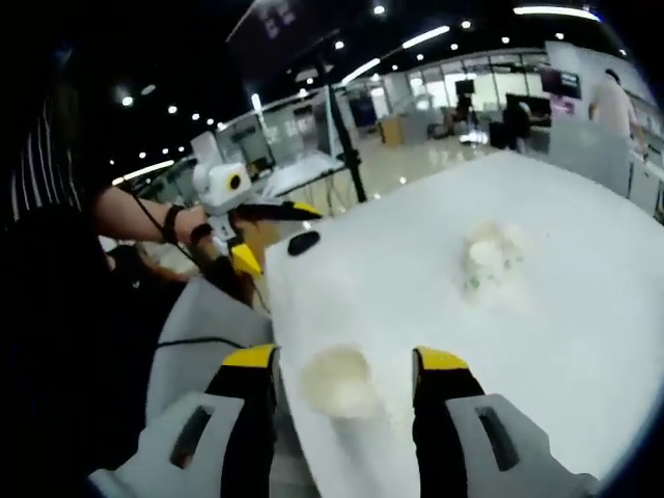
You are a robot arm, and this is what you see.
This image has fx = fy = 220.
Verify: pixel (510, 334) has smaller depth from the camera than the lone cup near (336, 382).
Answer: nope
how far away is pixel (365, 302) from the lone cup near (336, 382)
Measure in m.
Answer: 0.208 meters
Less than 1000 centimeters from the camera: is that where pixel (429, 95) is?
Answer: yep
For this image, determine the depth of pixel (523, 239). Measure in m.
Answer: 0.260 meters
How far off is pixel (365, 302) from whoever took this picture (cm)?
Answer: 37.3 centimeters
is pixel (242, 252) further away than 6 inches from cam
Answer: yep
